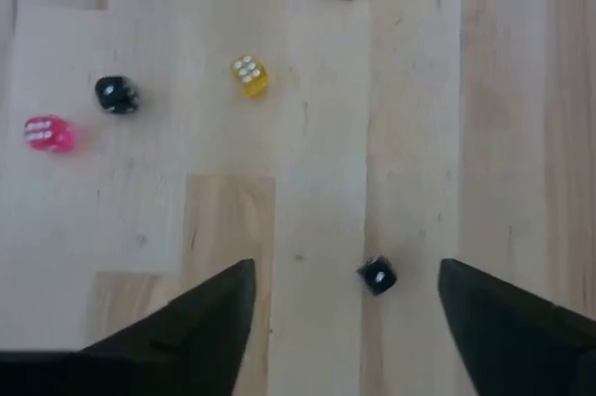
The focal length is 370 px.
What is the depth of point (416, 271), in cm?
17.7
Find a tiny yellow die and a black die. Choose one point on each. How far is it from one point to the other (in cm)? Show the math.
Tiny yellow die: pixel (248, 69), depth ≈ 17.2 cm
Black die: pixel (377, 274), depth ≈ 16.4 cm
Gap across the image ≈ 11.1 cm
Depth gap = 17.2 − 16.4 = 0.8 cm
Distance = √(gap across the image² + depth gap²) = √(11.1² + 0.8²) = 11.1 cm
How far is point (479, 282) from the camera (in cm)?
8.8
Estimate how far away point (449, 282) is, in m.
0.102
